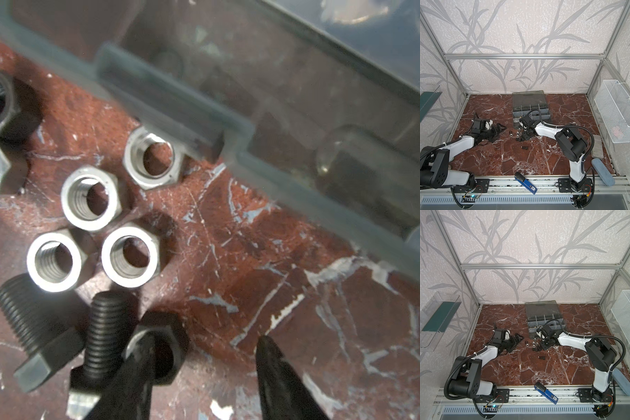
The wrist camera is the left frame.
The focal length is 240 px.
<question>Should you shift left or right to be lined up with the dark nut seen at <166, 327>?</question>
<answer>Left, I think.</answer>
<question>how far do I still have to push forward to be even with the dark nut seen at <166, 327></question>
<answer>6 mm in the pointing direction.</answer>
